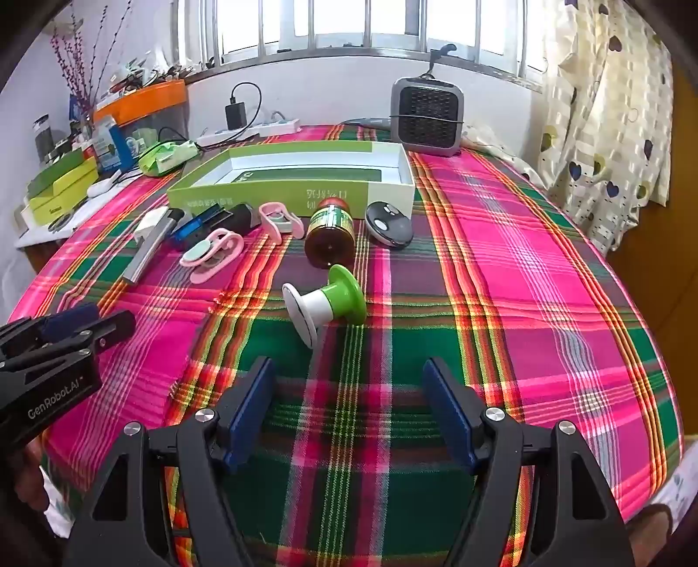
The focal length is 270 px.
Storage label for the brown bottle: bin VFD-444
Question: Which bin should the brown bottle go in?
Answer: The brown bottle should go in bin VFD-444.

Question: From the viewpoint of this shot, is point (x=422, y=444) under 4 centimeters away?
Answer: no

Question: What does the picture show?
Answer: Black grippers reach over a table with a colourful plaid cloth, holding a shallow green and white box, a small brown bottle, a computer mouse and other small items, with a barred window behind.

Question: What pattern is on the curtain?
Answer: Dark hearts on cream

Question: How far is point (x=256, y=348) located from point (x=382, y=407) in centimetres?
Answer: 7.0

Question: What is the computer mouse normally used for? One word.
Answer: Pointing

